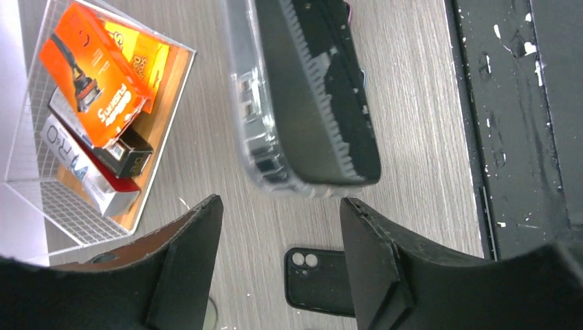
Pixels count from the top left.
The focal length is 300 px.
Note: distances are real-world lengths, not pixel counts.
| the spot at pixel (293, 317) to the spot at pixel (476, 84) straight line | 34.8 cm |
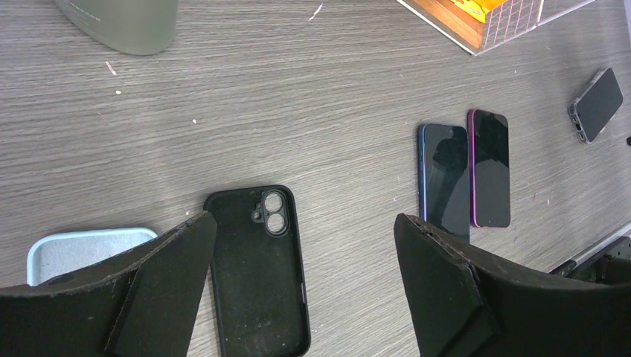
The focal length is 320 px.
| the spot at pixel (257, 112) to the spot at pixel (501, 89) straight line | 34.1 cm |
